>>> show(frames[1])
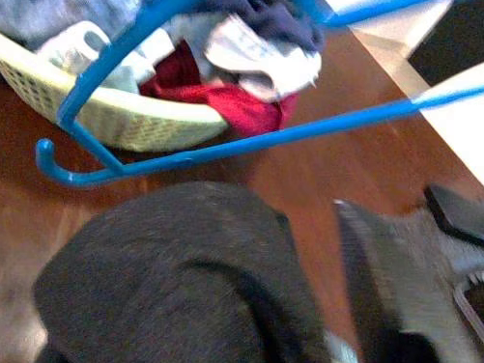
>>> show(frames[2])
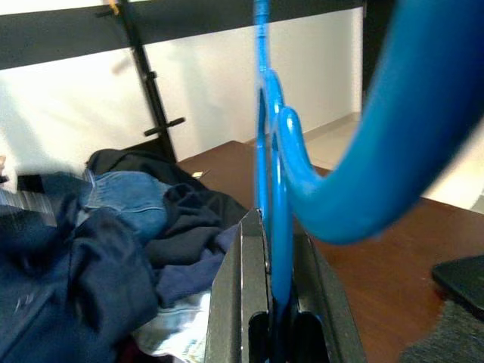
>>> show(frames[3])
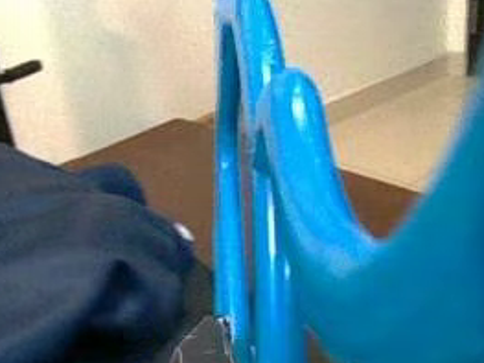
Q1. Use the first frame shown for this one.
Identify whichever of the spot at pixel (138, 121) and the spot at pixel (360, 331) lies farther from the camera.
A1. the spot at pixel (138, 121)

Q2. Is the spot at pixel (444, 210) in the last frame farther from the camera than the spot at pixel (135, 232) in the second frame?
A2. no

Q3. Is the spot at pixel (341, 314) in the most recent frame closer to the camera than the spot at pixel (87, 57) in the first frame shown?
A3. yes

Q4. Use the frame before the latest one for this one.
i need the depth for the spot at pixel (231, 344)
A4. 6.2 centimetres

